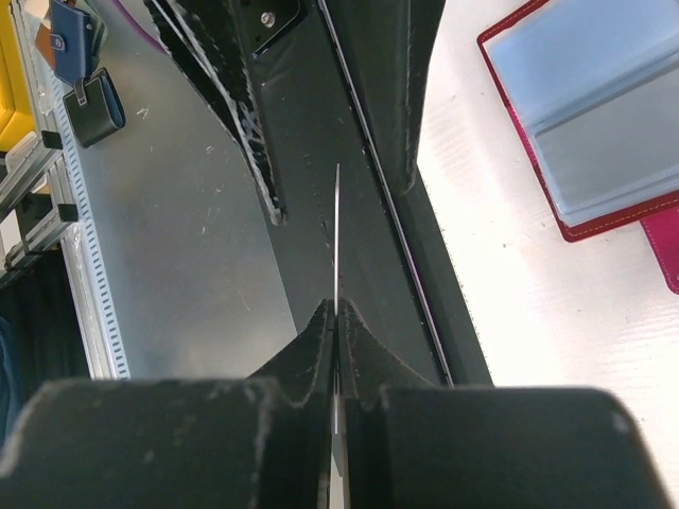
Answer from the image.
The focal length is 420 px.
**Camera-to-point at (393, 47) range (centimeters)? Reply in plain English.**
11.2cm or so.

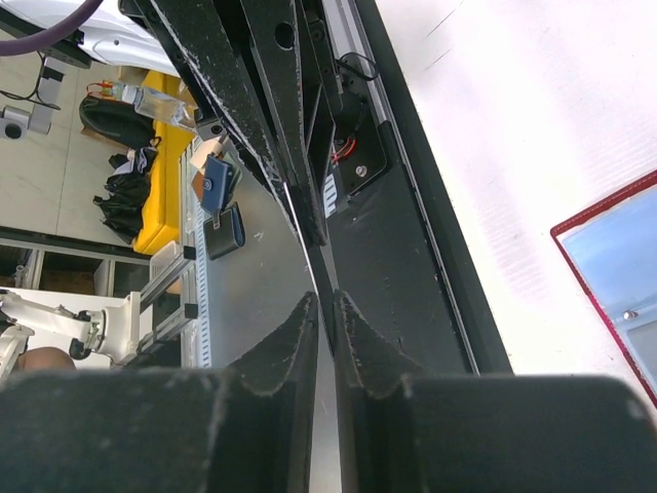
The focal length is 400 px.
**Camera-to-point at (299, 319) range (centimeters)? Reply in plain English.**
11.1cm or so.

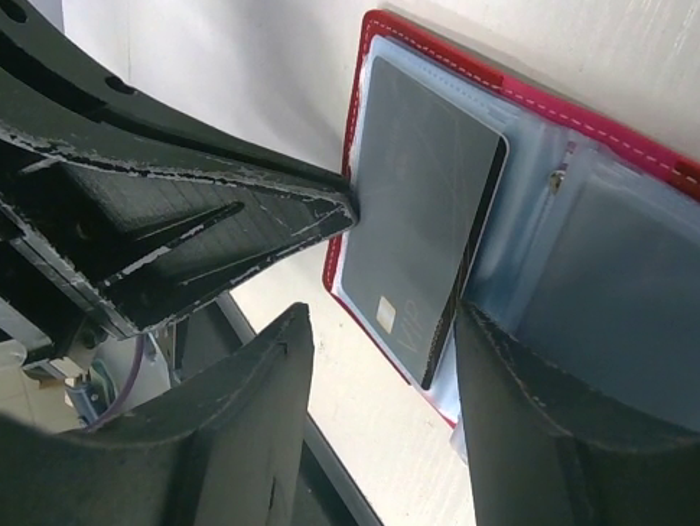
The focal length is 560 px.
**Camera-to-point at (595, 327) range (centimeters)? Reply in plain English.**
11.8cm or so.

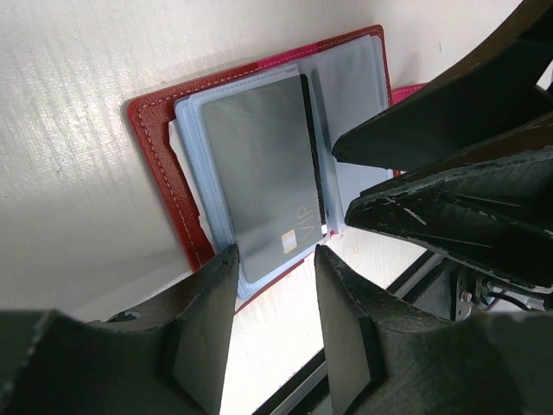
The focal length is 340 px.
**Camera-to-point at (342, 244) range (centimeters)? Reply in plain English.**
21.6cm or so.

